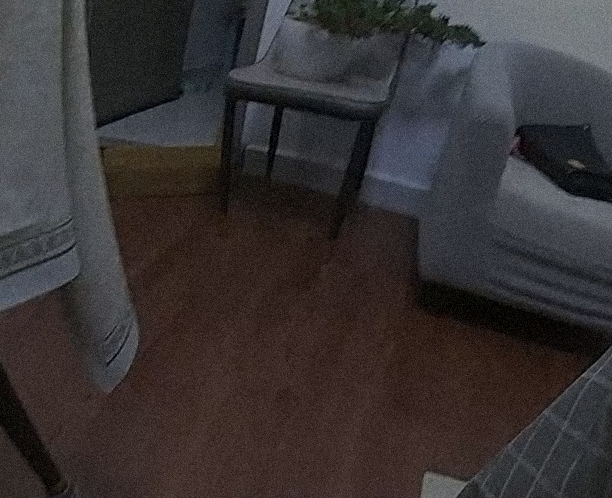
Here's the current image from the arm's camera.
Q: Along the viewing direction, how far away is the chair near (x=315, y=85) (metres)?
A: about 1.34m
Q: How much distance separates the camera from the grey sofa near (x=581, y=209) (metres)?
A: about 1.10m
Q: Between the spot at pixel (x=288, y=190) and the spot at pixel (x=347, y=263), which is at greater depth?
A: the spot at pixel (x=288, y=190)
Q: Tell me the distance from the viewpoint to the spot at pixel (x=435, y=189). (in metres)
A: about 1.26m
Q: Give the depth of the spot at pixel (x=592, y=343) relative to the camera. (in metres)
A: about 1.27m
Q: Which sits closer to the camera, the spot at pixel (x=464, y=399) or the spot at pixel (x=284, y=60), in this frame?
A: the spot at pixel (x=464, y=399)
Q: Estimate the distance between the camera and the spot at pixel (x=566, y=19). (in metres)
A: about 1.44m
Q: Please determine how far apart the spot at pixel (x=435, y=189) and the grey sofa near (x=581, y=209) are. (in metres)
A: about 0.34m
